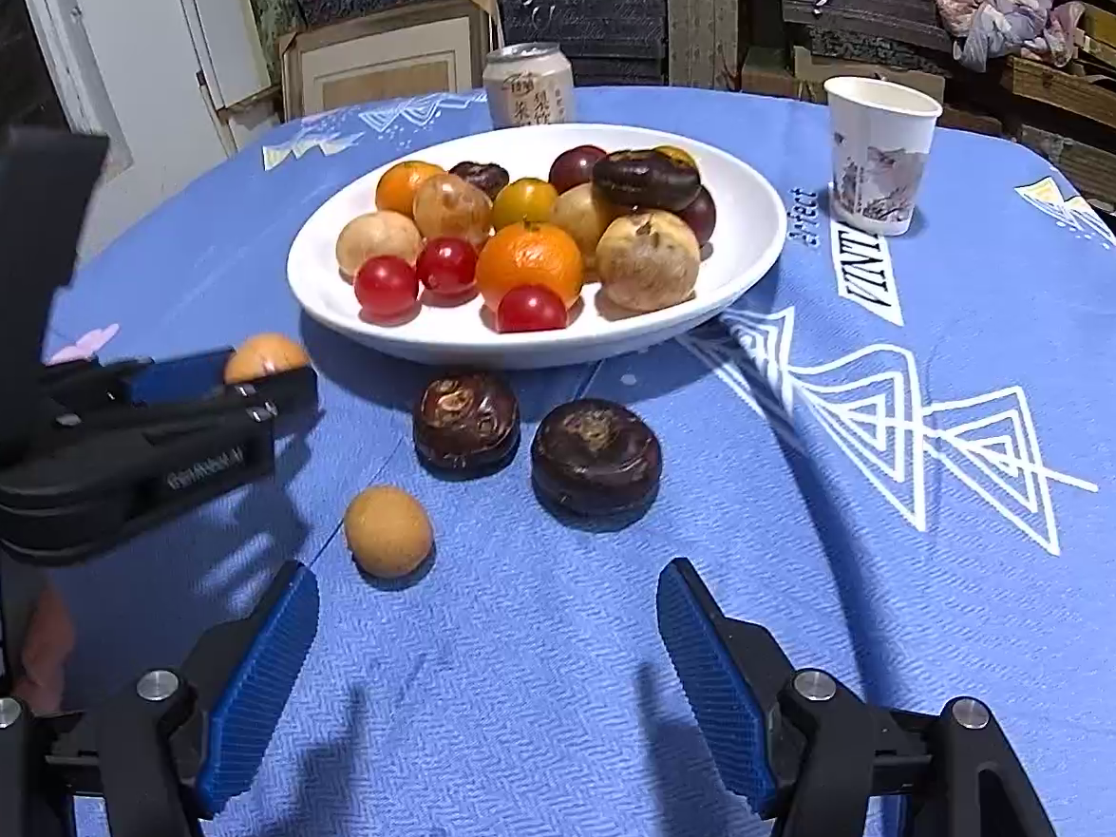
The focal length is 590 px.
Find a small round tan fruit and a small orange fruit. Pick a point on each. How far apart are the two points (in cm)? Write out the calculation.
Small round tan fruit: pixel (647, 256), depth ≈ 22.1 cm
Small orange fruit: pixel (525, 251), depth ≈ 23.3 cm
Gap across the image ≈ 4.8 cm
Depth gap = 23.3 - 22.1 = 1.2 cm
Distance = √(gap across the image² + depth gap²) = √(4.8² + 1.2²) = 4.9 cm
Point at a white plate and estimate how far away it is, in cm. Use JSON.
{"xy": [752, 221], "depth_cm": 26.5}
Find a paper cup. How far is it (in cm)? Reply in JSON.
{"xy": [879, 123], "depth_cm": 23.5}
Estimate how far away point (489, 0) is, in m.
1.085
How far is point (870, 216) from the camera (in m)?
0.280
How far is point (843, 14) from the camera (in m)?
0.827
